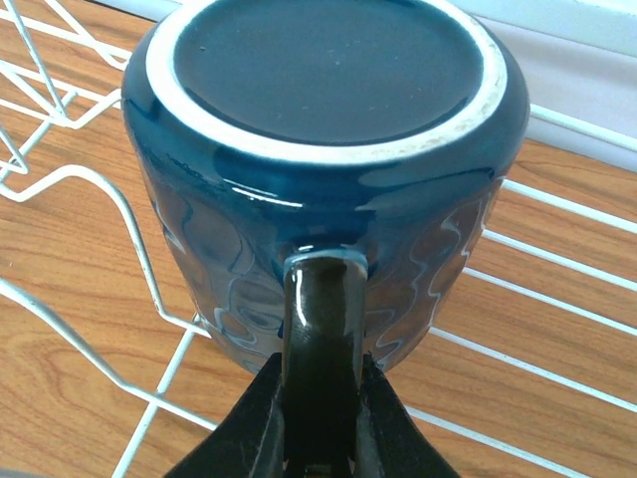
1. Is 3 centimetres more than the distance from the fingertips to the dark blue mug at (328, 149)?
No
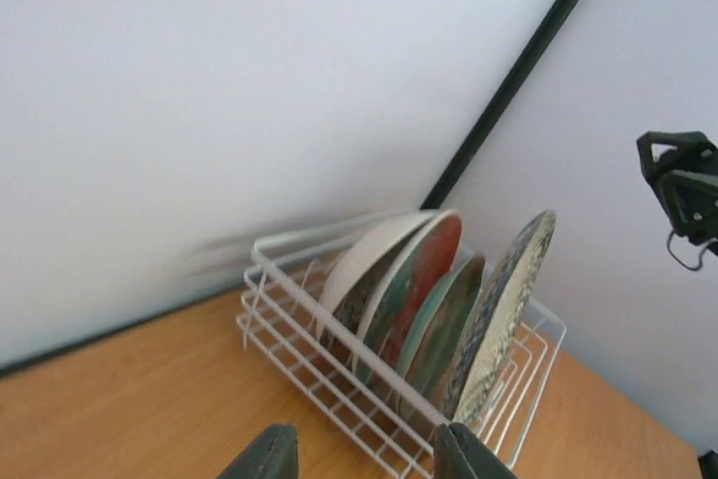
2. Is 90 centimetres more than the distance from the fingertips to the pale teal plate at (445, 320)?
Yes
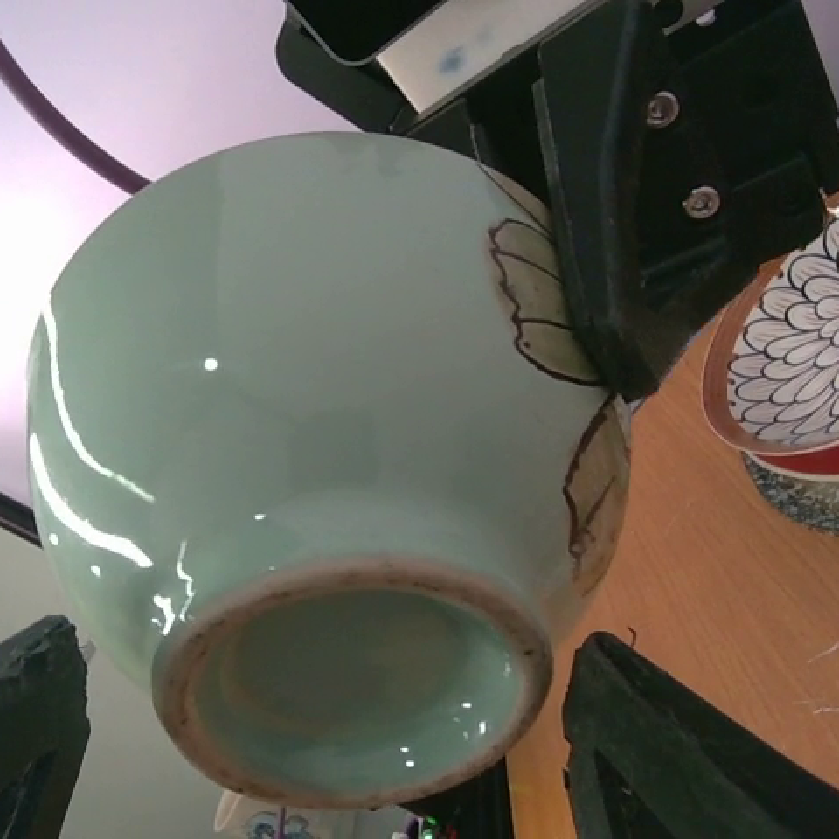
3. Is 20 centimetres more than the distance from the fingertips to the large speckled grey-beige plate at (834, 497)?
No
